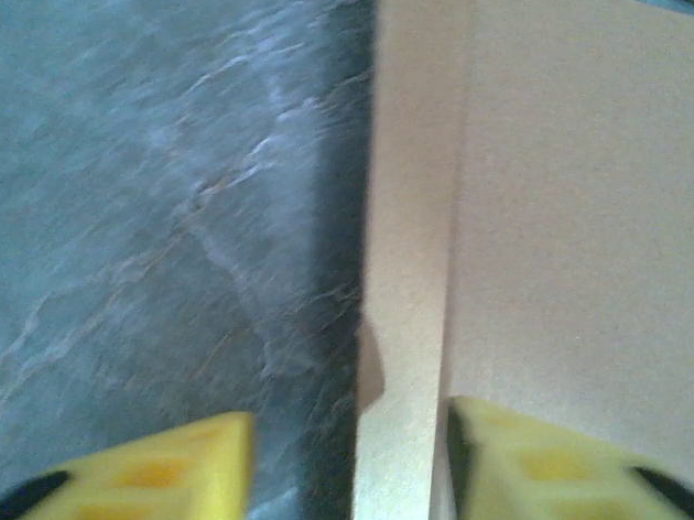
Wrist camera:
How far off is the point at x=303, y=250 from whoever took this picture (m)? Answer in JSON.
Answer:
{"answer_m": 0.105}
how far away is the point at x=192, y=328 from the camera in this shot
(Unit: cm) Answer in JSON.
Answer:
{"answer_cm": 9.9}
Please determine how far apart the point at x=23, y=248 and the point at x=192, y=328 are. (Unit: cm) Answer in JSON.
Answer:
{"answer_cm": 3.8}
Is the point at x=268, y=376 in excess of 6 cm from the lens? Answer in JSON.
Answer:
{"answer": true}
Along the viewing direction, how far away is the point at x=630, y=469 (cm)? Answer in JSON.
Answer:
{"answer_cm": 6.2}
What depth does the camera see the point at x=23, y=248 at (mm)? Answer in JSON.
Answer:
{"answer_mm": 87}
